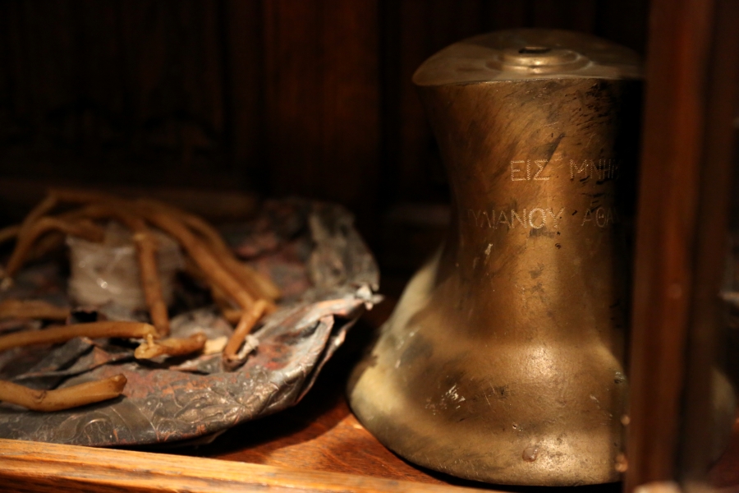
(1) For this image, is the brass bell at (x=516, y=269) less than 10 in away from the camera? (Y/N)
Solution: N
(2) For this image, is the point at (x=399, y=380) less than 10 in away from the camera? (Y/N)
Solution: N
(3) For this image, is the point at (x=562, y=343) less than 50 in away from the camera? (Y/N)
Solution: Y
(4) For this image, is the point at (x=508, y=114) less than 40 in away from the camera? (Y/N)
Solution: Y
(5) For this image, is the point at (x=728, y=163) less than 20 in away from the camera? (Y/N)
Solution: Y
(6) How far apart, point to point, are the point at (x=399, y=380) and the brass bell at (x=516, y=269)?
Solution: 0.074 m
